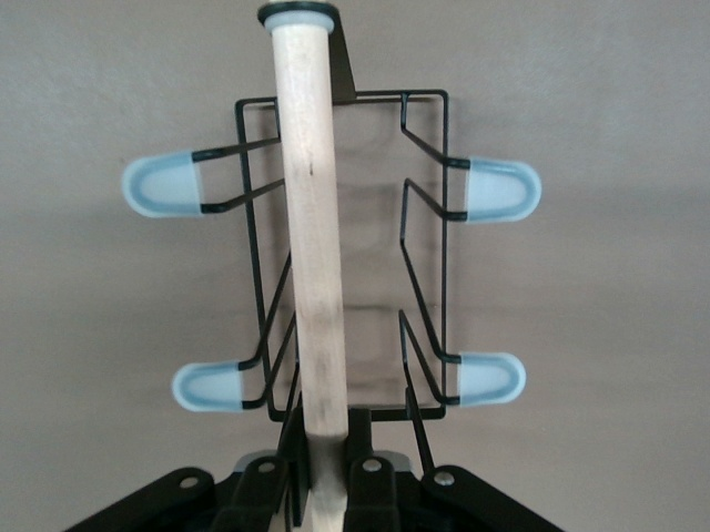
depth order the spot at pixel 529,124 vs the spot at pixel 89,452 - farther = the spot at pixel 89,452
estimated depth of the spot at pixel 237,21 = 268 mm
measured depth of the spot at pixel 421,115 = 279 mm
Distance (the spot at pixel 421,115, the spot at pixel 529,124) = 71 mm
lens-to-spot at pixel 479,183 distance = 134 mm
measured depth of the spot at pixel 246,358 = 331 mm
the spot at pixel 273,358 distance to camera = 329 mm
